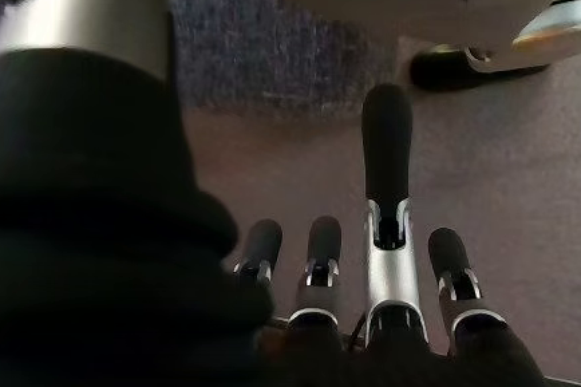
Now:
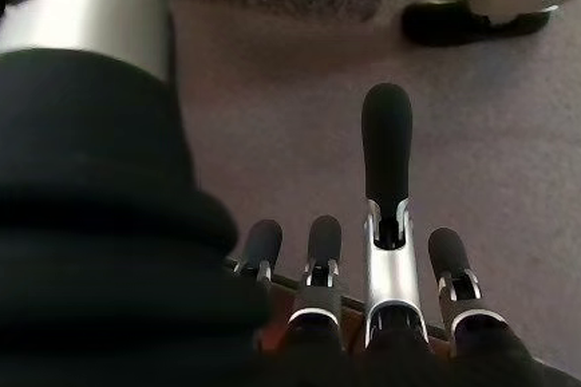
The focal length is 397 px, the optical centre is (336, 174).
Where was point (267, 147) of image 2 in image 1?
[296, 204]
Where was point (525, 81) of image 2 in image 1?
[540, 113]
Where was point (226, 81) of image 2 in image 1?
[250, 146]
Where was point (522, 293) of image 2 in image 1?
[571, 322]
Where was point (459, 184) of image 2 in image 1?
[490, 219]
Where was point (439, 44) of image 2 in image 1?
[450, 89]
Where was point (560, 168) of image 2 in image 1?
out of view
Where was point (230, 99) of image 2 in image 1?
[256, 163]
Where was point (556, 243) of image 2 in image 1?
out of view
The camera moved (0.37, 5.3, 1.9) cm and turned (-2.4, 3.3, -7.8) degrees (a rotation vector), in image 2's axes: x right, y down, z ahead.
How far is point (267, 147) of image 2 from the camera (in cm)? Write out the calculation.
Same point in image 1: (296, 204)
Lens distortion: small
Without the rotation = (296, 204) rotated by (2.4, -3.3, 7.8) degrees = (270, 180)
Disparity in y = 180 - 147 = 33 px
Pixels from centre = 180 - 174 = 6 px
Depth = (focal length * move down - pixels from centre * move ahead) / disparity = (397 * 5.3 - 6 * 1.9) / 33 = (2104.1 - 11.4) / 33 = 2092.7 / 33 = 63.4 cm
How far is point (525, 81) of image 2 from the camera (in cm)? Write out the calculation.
Same point in image 1: (540, 113)
Lens distortion: small
Without the rotation = (540, 113) rotated by (2.4, -3.3, 7.8) degrees = (520, 124)
Disparity in y = 124 - 81 = 43 px
Pixels from centre = 124 - 174 = -50 px
Depth = (focal length * move down - pixels from centre * move ahead) / disparity = (397 * 5.3 - (-50) * 1.9) / 43 = (2104.1 - (-95)) / 43 = 2199.1 / 43 = 51.1 cm
